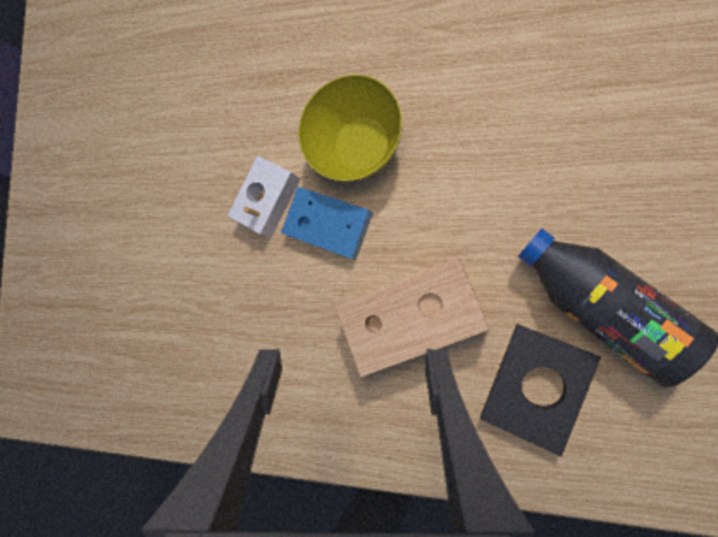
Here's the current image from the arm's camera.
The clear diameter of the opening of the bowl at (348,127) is 9.3 centimetres.
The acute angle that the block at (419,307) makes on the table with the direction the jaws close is 21°.
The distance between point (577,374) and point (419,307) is 13.6 centimetres.
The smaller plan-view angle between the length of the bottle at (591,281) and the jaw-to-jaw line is 40°.
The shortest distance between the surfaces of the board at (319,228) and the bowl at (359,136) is 2.1 centimetres.
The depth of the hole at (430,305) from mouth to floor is 0.7 centimetres.
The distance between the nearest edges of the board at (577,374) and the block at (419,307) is 2.0 centimetres.
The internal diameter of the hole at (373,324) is 1.5 centimetres.
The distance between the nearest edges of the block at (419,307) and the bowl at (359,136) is 9.4 centimetres.
